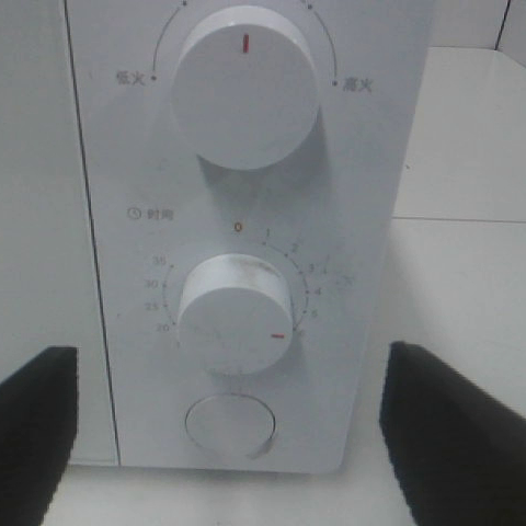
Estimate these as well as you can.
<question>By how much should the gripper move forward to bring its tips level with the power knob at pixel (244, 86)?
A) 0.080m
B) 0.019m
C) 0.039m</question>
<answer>C) 0.039m</answer>
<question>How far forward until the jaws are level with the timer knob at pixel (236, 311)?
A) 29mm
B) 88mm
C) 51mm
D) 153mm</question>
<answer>C) 51mm</answer>
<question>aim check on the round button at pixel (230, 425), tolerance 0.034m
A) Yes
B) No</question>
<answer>B) No</answer>
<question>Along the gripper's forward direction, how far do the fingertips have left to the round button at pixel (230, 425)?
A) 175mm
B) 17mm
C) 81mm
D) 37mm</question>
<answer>C) 81mm</answer>
